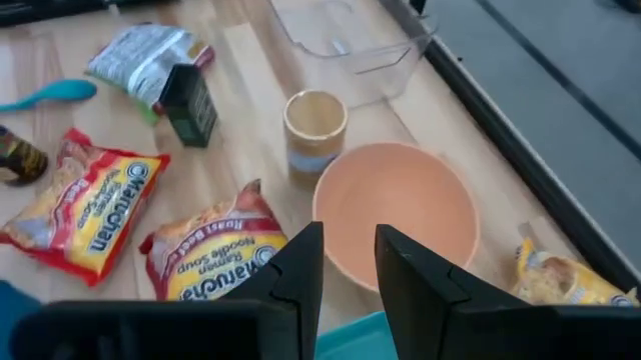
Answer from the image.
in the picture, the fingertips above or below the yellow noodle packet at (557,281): Above
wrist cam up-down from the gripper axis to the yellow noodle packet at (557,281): Down 0.14 m
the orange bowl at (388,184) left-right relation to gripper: Right
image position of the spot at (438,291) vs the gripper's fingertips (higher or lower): Lower
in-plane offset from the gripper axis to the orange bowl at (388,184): Right 0.06 m / down 0.07 m
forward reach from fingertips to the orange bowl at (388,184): 0.24 m
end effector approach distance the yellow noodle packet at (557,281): 0.16 m
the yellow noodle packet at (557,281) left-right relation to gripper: Right
